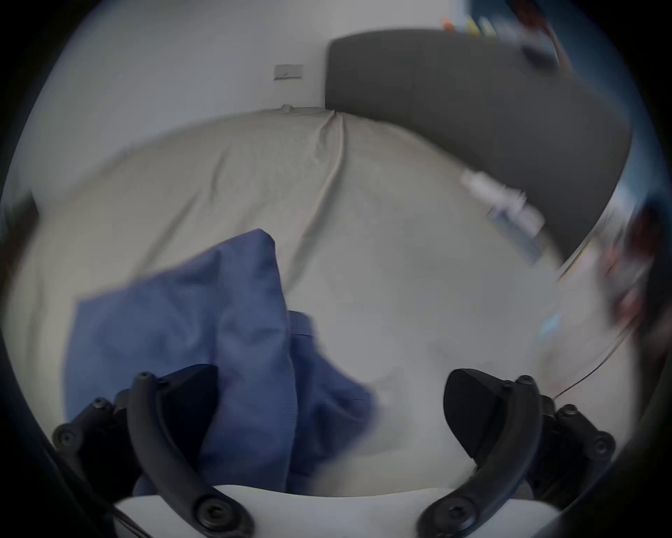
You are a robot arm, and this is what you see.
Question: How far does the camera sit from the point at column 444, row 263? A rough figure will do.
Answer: Somewhere near 21 cm.

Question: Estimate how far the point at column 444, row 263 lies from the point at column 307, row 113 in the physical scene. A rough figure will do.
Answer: Roughly 99 cm.

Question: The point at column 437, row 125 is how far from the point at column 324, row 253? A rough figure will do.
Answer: Looks like 69 cm.

